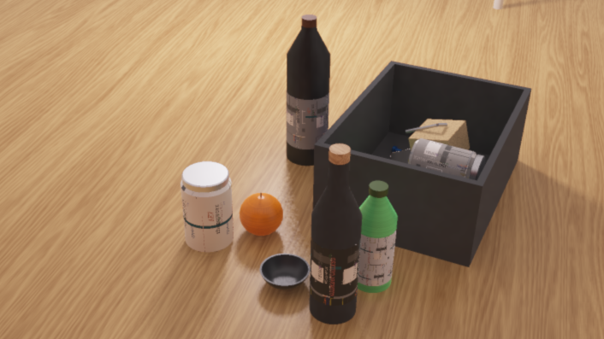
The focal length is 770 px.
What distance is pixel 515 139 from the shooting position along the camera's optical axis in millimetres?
1518

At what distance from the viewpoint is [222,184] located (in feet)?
4.299

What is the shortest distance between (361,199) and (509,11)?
4.204 feet

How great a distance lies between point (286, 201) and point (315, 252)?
14.02 inches

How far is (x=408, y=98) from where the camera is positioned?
1681 millimetres

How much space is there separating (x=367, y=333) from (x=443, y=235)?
24.0cm

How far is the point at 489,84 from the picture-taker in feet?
5.199

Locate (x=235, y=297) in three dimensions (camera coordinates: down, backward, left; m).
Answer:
(0.212, -1.272, 0.109)

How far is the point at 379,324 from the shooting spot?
1.224 m

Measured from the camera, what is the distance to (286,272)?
4.335ft

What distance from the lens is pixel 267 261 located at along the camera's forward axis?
1315 millimetres

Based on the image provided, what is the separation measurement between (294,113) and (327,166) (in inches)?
9.05

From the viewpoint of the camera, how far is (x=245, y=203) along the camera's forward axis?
138.9 centimetres

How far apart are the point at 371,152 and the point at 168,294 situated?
0.583 m

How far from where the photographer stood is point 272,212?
1377 millimetres

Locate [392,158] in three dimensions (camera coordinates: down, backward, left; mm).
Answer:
(-23, -1587, -185)

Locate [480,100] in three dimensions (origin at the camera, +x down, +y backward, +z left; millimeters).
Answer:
(-144, -1610, -371)

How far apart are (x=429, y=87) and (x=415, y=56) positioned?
1.568 feet
